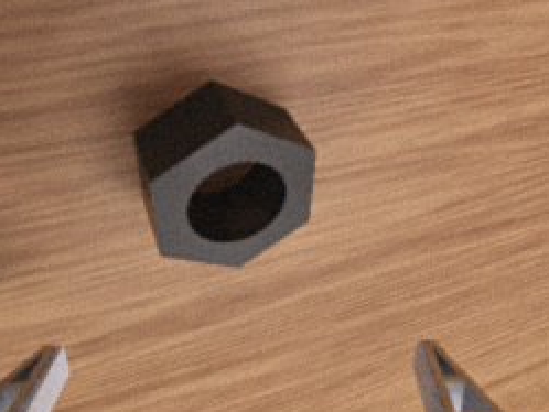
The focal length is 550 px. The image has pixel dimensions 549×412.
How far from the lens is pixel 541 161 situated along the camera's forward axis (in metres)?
0.167

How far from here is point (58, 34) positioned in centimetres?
9.4

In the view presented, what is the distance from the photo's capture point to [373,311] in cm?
18.7

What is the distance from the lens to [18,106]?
100 mm

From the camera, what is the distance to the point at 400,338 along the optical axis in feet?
0.674

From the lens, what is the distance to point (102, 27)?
96 mm

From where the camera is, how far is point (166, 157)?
0.101m

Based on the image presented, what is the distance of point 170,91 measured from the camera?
108mm

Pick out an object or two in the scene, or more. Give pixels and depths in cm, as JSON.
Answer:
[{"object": "nut", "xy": [210, 144], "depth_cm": 9.8}]
